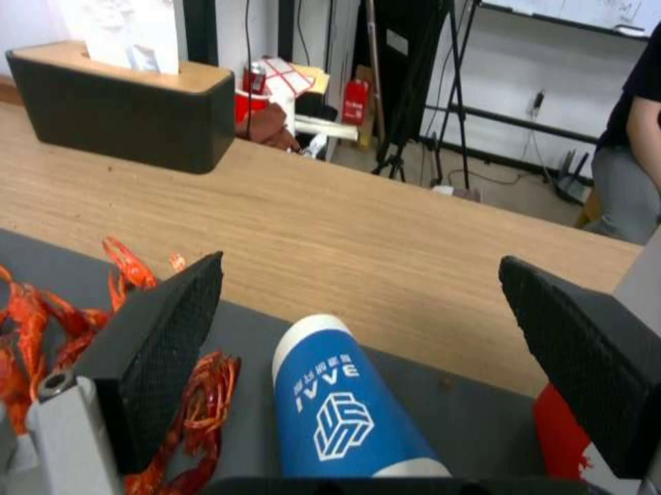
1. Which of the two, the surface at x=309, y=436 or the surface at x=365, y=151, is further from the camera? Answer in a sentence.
The farther one is the surface at x=365, y=151.
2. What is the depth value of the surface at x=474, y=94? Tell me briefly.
Close to 2.357 m.
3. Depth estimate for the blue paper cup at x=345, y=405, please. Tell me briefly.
Around 0.158 m.
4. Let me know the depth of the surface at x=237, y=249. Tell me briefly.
Around 0.337 m.
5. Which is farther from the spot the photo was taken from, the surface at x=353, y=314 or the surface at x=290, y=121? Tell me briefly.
Looks like the surface at x=290, y=121.
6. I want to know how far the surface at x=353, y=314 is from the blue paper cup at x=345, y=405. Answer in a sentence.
The distance is about 0.144 m.
